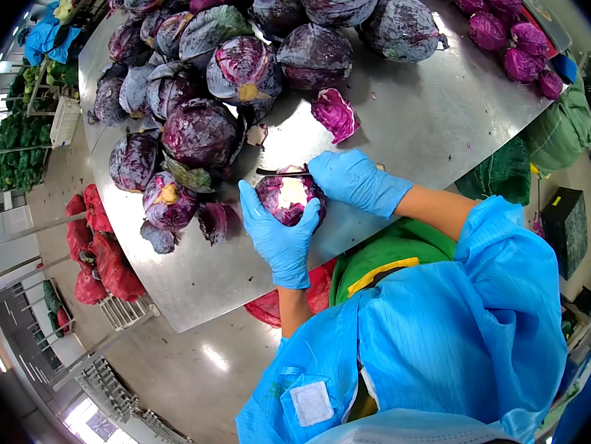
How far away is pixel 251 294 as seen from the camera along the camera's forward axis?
1.757ft

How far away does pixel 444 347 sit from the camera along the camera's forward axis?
0.493 ft

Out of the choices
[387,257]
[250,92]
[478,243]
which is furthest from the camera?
[387,257]

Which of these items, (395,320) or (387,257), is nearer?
(395,320)

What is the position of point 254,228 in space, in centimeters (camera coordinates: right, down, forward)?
(-6.2, 1.0, 34.2)

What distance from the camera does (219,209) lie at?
491 mm

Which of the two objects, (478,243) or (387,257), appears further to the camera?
(387,257)

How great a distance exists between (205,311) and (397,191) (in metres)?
0.578

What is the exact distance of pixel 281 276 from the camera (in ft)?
1.102

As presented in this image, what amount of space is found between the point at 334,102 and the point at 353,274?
0.332 metres

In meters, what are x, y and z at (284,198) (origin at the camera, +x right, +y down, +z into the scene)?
(-0.016, -0.034, 0.330)

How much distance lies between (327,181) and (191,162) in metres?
0.249

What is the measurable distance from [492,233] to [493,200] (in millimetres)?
53

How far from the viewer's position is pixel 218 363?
181.0 cm

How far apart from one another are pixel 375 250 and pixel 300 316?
8.30 inches

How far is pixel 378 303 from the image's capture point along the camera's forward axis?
8.67 inches

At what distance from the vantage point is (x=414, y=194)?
0.272 m

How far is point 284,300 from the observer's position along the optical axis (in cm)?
34.7

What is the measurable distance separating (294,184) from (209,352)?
2116mm

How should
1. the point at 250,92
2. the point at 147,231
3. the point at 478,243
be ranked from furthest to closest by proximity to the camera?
the point at 147,231
the point at 250,92
the point at 478,243

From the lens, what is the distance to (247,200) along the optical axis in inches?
13.47

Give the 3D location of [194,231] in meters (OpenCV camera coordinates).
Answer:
(-0.253, 0.025, 0.528)
